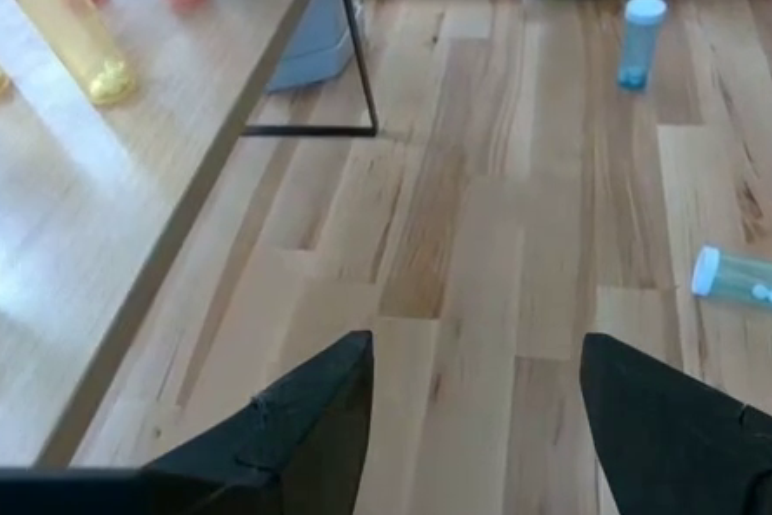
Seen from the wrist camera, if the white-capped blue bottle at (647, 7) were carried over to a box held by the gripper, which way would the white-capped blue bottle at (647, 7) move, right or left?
Left
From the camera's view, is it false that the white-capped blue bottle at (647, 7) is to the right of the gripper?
No
